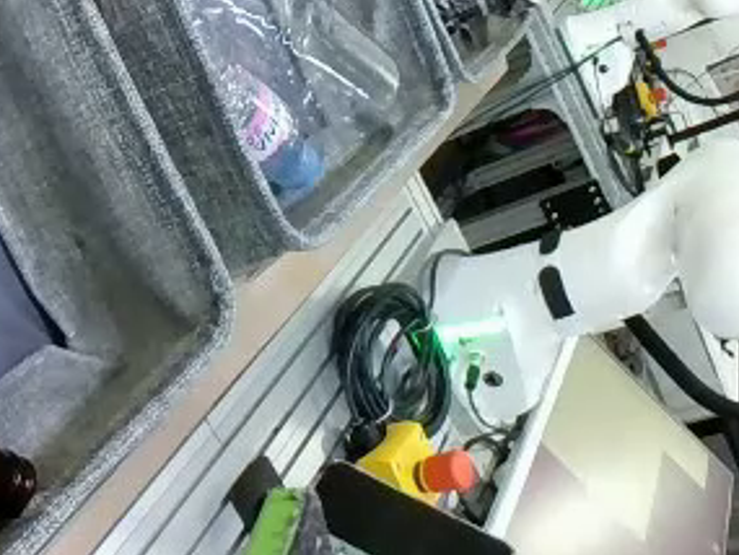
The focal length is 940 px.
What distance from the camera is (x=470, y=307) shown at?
0.998m

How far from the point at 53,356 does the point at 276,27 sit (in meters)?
0.314

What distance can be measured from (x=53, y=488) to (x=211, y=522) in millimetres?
370

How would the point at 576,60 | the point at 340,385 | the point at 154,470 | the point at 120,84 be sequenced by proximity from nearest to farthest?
1. the point at 120,84
2. the point at 154,470
3. the point at 340,385
4. the point at 576,60

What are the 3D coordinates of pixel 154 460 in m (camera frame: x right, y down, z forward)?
(-0.111, 0.095, 0.472)

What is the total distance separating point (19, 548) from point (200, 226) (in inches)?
6.65

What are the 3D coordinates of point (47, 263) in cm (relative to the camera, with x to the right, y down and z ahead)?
(-15.1, -0.6, 42.4)

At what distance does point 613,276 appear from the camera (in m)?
0.934

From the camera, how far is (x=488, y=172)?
250.5 centimetres

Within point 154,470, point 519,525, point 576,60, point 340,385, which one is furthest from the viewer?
point 576,60

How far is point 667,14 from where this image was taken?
6.507 ft

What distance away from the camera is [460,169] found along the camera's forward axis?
253.1 centimetres

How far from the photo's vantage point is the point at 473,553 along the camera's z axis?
0.687 m

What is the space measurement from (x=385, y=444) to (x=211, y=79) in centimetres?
48.4

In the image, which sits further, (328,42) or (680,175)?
(680,175)

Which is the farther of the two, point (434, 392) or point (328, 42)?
point (434, 392)

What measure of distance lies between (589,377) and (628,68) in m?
1.050

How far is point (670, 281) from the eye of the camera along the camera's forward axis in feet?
3.102

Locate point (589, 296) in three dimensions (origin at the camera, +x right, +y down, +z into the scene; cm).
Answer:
(22.6, 2.1, 94.8)

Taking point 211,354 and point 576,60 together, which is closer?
point 211,354

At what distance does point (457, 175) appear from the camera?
253.0cm

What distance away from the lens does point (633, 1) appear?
78.82 inches

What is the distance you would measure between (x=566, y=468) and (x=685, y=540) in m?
0.298
